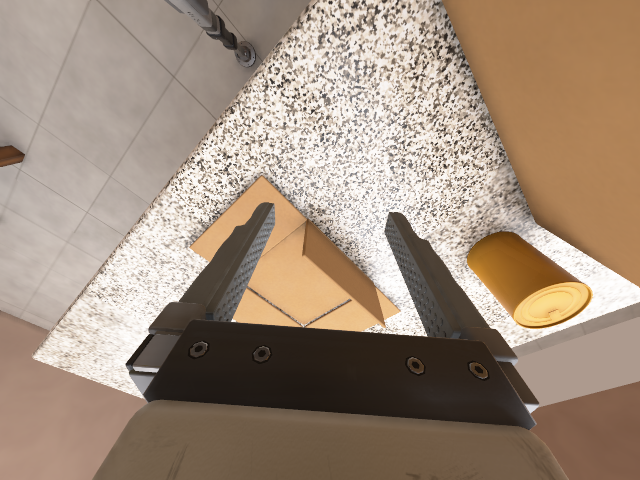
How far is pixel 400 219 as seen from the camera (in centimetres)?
15.1

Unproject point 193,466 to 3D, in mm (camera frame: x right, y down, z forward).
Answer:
(-21, 37, 37)

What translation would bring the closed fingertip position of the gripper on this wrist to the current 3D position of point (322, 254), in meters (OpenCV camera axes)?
(-0.004, 0.040, 0.212)

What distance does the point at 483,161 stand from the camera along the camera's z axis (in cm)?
36.8

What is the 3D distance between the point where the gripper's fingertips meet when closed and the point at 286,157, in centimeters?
23.9

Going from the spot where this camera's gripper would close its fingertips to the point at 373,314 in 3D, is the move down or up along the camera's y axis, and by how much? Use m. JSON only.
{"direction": "down", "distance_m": 0.147}

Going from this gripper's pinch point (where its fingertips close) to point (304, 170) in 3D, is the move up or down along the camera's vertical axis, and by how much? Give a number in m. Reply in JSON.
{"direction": "up", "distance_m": 0.099}

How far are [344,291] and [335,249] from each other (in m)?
0.098

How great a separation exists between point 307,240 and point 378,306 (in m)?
0.203

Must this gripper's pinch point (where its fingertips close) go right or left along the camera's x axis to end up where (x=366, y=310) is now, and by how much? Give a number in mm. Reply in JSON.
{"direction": "right", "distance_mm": 72}

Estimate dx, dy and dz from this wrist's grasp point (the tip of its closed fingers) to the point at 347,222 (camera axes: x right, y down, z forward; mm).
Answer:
(44, -17, 264)

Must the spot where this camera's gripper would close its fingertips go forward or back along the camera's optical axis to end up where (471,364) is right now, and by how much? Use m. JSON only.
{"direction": "back", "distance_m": 0.111}

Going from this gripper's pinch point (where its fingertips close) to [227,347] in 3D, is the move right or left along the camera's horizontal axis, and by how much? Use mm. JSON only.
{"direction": "left", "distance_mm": 30}

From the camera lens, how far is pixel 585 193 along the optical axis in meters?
0.261

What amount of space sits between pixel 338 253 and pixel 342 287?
90mm

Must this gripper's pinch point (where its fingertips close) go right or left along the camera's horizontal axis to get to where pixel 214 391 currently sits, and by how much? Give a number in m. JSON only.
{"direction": "left", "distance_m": 0.030}

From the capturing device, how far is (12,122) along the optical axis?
1264 millimetres

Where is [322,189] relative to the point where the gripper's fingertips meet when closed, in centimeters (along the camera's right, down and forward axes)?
(-0.3, -7.1, 22.9)

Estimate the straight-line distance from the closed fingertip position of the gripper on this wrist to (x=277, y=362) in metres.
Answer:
0.124

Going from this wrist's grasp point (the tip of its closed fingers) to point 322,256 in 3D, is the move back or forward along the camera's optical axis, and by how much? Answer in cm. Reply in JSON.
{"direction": "forward", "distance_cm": 20.8}
